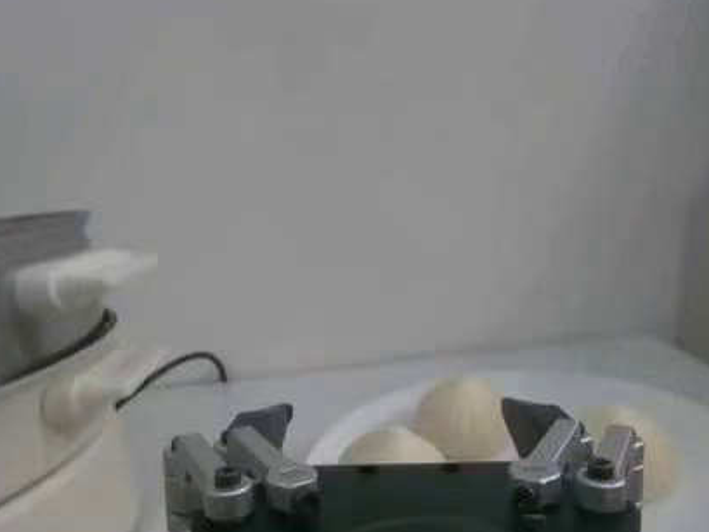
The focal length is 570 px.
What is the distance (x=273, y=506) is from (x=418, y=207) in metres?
0.504

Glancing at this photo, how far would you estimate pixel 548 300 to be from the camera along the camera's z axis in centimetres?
64.8

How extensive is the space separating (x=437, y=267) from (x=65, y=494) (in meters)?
0.431

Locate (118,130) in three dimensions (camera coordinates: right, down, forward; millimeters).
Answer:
(-240, -137, 600)

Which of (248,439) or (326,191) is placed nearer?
(248,439)

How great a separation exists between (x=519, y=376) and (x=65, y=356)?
395 millimetres

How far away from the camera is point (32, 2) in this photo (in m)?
0.588

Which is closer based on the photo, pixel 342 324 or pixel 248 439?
pixel 248 439

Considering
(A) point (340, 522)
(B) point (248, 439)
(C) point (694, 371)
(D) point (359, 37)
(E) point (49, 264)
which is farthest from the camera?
(D) point (359, 37)

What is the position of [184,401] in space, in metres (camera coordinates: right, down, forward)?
(-0.182, 0.145, 0.617)

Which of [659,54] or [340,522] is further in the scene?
[659,54]

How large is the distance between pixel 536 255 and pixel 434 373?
17.7 cm

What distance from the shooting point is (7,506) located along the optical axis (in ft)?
0.897

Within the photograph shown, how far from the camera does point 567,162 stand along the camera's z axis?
2.057 ft

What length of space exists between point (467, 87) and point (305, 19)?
18.1 cm

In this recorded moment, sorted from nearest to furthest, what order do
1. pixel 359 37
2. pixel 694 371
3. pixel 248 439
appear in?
pixel 248 439 < pixel 694 371 < pixel 359 37

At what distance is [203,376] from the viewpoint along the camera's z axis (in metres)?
0.649

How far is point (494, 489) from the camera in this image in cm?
14.7

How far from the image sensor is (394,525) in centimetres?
13.3

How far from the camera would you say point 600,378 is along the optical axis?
51.2cm

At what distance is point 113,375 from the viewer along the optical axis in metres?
0.302

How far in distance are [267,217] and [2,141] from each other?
27.4 centimetres

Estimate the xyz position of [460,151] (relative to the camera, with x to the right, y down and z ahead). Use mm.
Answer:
(115, -123, 619)
